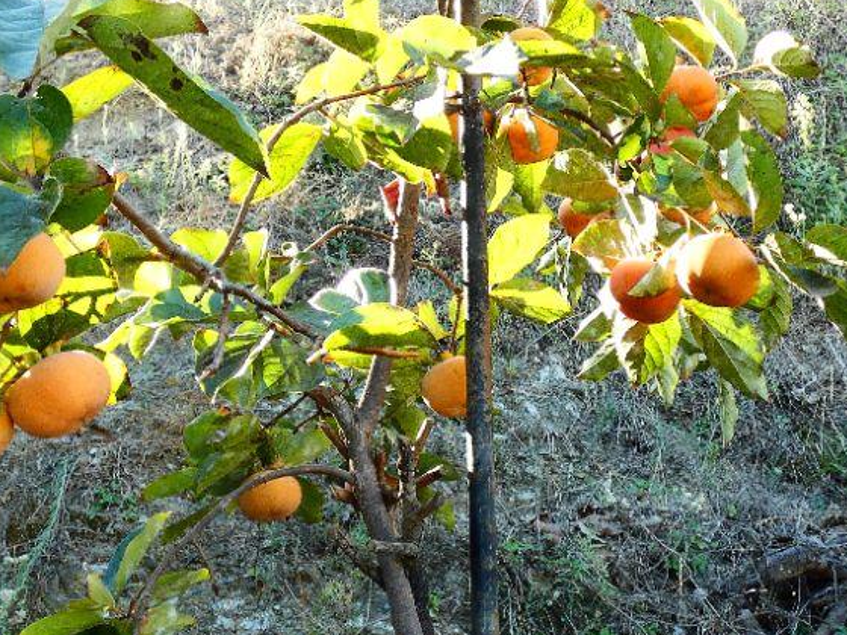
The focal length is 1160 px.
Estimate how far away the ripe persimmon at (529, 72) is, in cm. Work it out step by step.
Edges: (524, 26), (541, 86)
Physical span ≈ 5.9 cm
Apparent span = √((541 - 524)² + (86 - 26)²) = 62 px
Depth = focal length × physical span / apparent span = 1160 × 5.9 / 62 = 110.4 cm
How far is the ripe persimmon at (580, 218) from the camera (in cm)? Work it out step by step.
Edges: (564, 234), (606, 205)
Physical span ≈ 5.4 cm
Apparent span = √((606 - 564)² + (234 - 205)²) = 51 px
Depth = focal length × physical span / apparent span = 1160 × 5.4 / 51 = 122.8 cm
